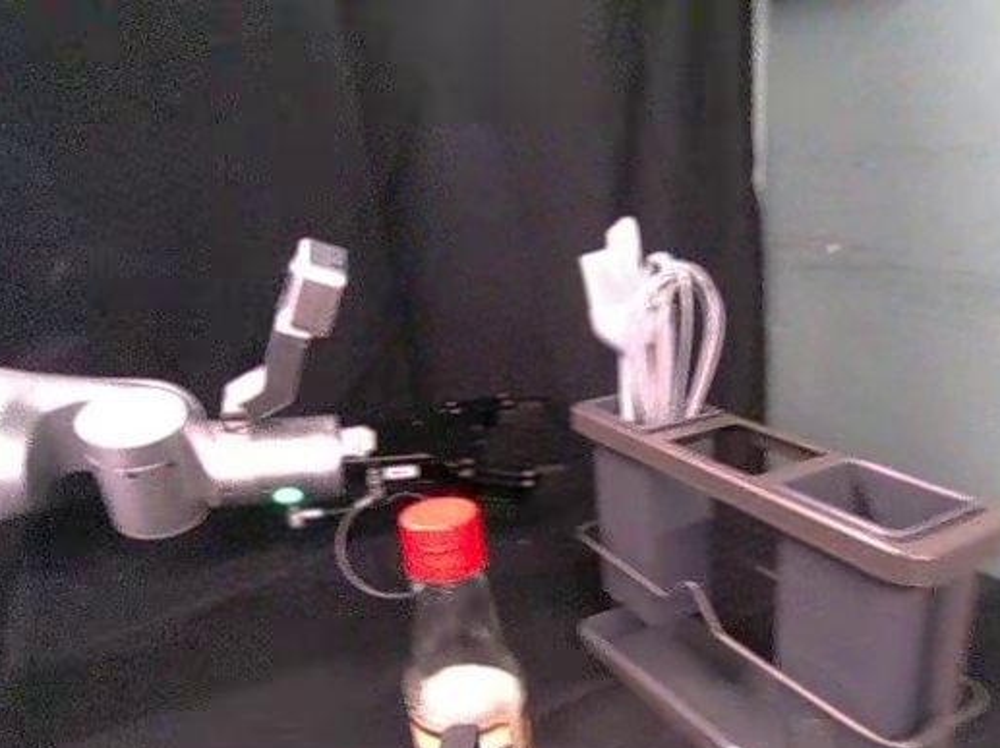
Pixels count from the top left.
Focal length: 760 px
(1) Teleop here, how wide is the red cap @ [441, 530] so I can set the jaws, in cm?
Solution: 2.9 centimetres
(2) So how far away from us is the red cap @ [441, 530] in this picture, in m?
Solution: 0.276 metres
